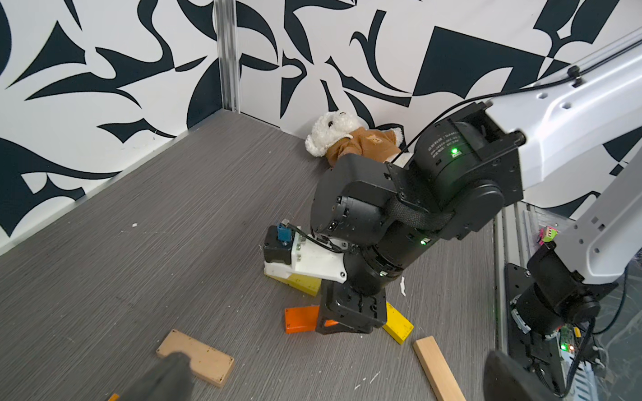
distance from camera to the point at (138, 319) in cm? Round it.
=> That's 41 cm.
Let me know the depth of the point at (118, 327). Give it in cm. Round it.
=> About 40 cm from the camera.
Is the point at (464, 43) further back in the scene than the point at (528, 112)? Reply YES or NO.
=> YES
